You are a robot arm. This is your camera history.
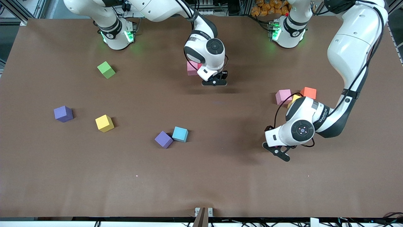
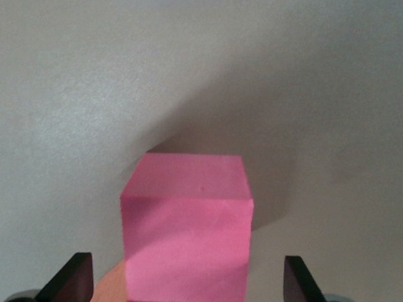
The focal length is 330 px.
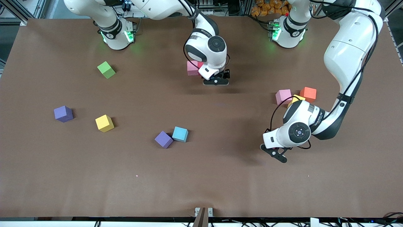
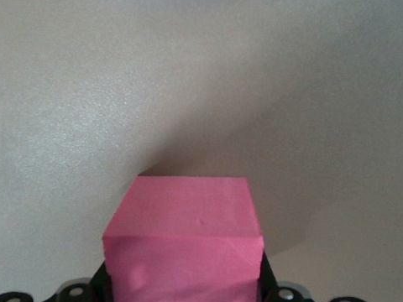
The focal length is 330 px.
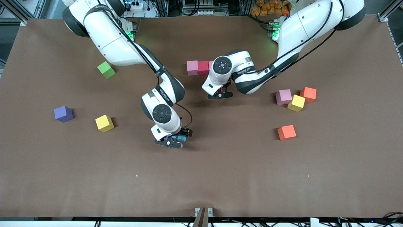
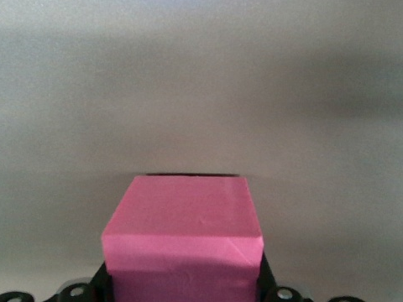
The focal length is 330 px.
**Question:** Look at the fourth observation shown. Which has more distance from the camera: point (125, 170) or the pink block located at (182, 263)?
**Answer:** point (125, 170)

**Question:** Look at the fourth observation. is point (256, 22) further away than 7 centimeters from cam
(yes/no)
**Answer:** Yes

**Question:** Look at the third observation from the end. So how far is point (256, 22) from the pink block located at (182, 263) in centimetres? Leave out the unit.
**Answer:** 11.2

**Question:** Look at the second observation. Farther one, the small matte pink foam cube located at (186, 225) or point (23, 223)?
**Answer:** point (23, 223)

